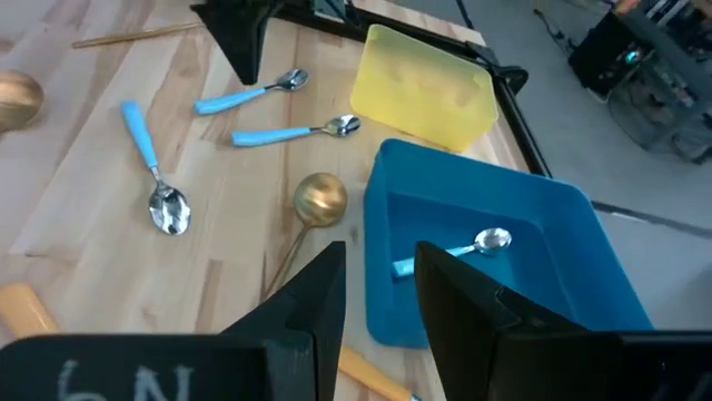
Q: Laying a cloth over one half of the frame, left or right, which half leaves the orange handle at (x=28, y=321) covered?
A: Left.
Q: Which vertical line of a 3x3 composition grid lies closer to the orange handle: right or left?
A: Left.
